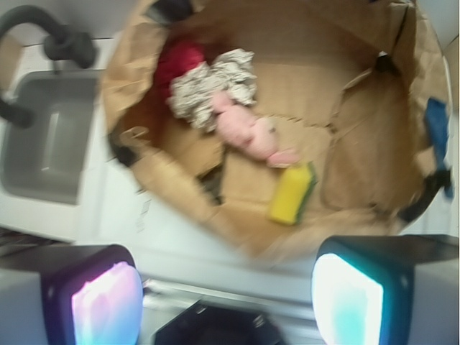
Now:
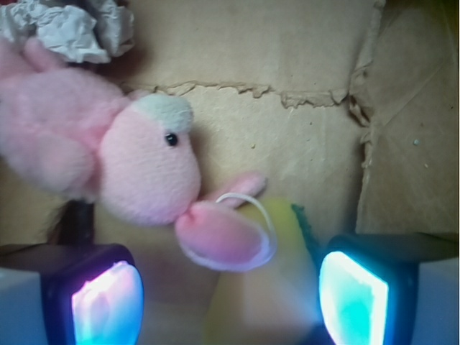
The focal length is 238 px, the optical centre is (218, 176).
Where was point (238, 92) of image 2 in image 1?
[288, 119]
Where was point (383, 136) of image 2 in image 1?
[342, 140]
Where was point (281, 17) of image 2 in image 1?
[307, 92]
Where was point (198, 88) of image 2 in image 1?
[274, 115]
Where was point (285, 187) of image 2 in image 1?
[303, 155]
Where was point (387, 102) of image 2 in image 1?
[344, 127]
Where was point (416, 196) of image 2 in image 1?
[355, 163]
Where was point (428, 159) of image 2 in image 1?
[361, 150]
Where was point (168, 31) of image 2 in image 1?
[263, 93]
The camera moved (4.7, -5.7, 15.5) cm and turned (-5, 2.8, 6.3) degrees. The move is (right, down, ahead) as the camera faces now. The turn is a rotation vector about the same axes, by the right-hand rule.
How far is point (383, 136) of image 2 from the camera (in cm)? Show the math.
Match in image 1: (342, 140)
Lens distortion: too large to triangulate
Estimated depth: about 8.9 cm
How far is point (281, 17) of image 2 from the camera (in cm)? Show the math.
Match in image 1: (307, 92)
Lens distortion: too large to triangulate
Estimated depth: about 9.4 cm
